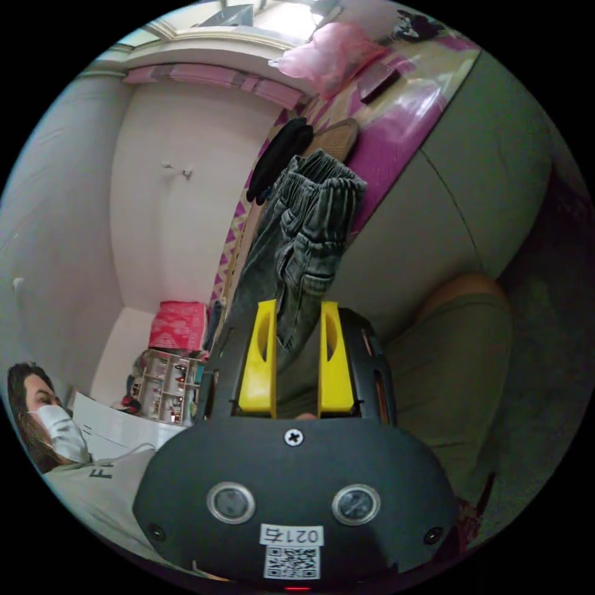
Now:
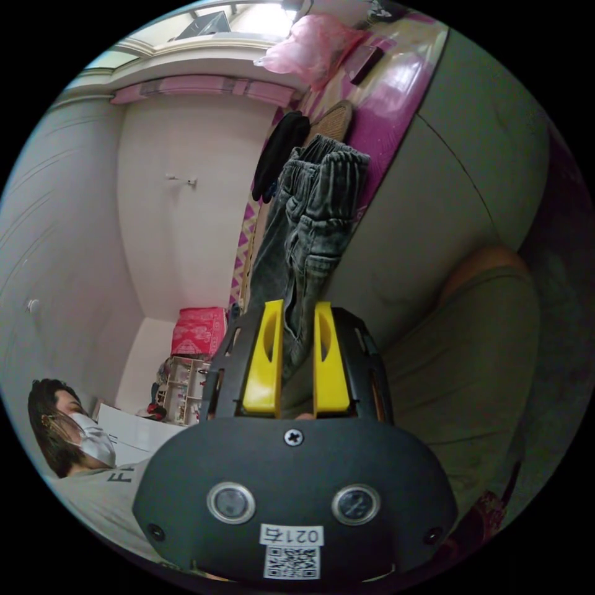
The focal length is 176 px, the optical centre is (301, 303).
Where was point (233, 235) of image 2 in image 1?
[221, 231]
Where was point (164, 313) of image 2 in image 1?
[144, 304]
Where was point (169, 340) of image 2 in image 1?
[147, 332]
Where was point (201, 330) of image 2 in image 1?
[180, 325]
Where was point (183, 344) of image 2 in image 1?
[161, 337]
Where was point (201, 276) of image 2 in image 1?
[185, 269]
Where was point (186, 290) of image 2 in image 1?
[169, 283]
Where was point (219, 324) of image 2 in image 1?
[198, 320]
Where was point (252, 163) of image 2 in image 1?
[250, 161]
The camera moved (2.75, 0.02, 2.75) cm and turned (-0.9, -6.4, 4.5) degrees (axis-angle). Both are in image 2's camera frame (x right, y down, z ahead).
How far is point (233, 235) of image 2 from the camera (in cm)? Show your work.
In image 1: (221, 231)
Lens distortion: too large to triangulate
Depth ~ 232.7 cm
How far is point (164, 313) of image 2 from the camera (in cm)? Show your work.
In image 1: (144, 304)
Lens distortion: too large to triangulate
Depth ~ 331.6 cm
